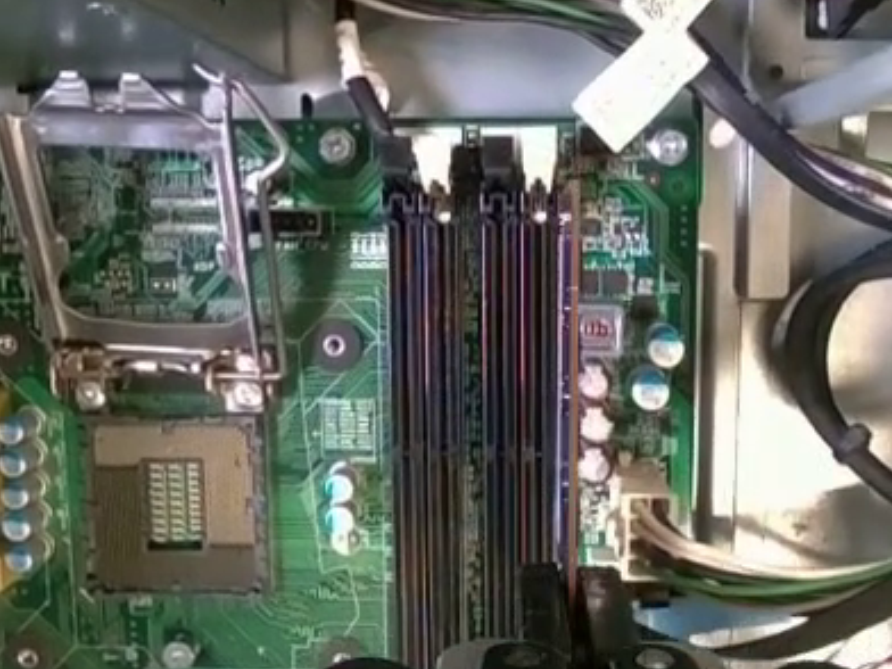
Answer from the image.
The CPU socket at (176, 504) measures 4.1 centimeters across.
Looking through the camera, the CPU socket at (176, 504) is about 20.7 centimeters away.
